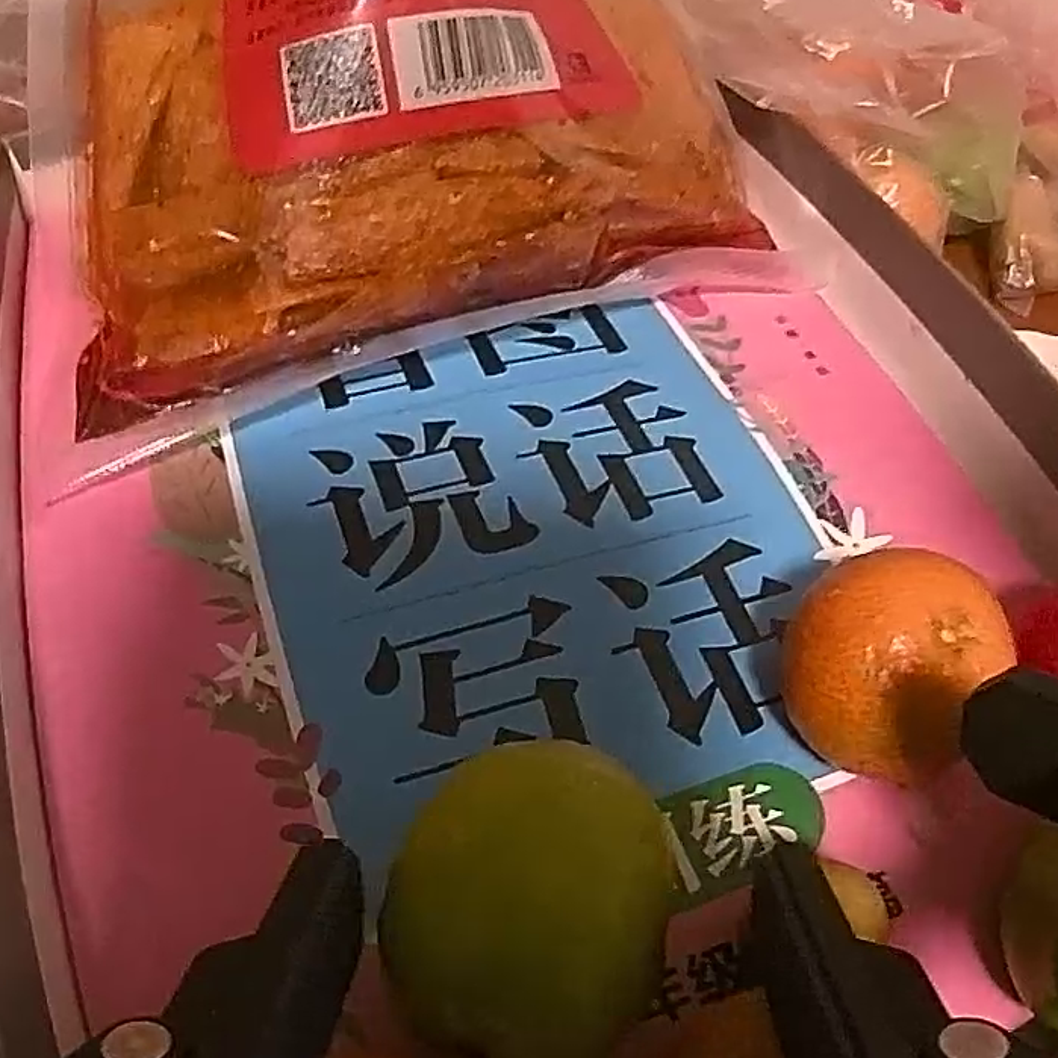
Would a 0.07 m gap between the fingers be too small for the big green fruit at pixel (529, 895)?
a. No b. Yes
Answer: a
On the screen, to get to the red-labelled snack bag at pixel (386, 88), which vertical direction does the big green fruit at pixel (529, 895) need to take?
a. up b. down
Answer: a
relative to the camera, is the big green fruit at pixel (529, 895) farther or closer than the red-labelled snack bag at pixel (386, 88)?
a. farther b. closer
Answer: b
